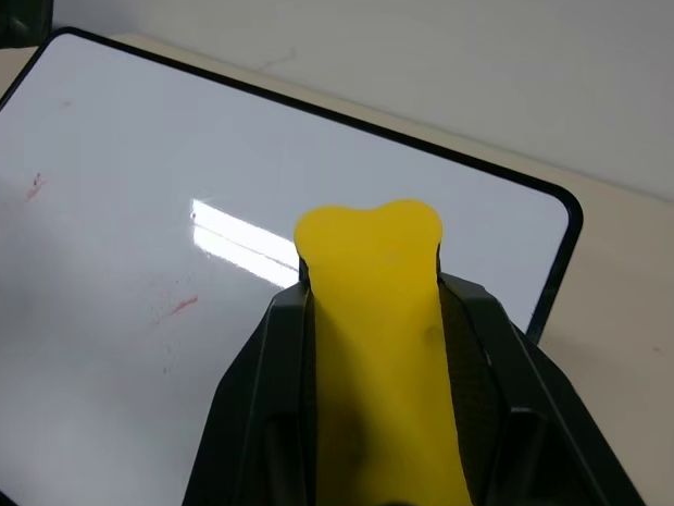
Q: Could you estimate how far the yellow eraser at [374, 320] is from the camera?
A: 93mm.
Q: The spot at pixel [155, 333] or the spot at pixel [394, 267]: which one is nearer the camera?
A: The spot at pixel [394, 267].
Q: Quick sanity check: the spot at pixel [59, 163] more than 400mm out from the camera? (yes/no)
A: No.
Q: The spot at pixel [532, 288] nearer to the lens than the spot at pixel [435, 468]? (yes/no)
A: No.
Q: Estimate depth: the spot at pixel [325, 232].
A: 102mm.
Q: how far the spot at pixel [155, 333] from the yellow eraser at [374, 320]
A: 112mm.
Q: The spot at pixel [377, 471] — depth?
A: 82mm.
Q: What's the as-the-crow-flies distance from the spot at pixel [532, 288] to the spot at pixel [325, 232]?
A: 84mm.
